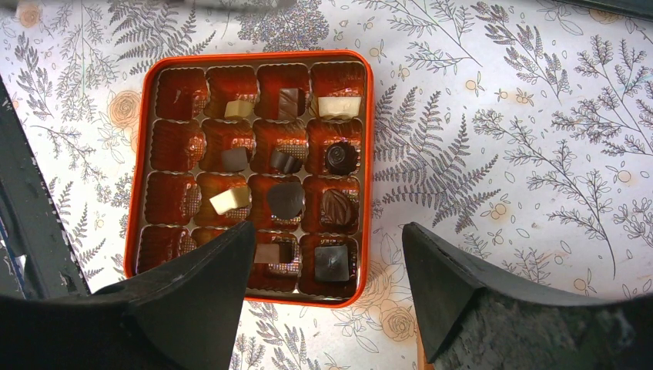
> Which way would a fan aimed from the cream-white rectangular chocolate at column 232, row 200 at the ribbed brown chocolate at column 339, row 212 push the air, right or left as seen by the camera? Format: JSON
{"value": "right"}
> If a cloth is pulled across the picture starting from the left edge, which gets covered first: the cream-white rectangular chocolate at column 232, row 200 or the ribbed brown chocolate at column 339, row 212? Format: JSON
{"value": "the cream-white rectangular chocolate"}
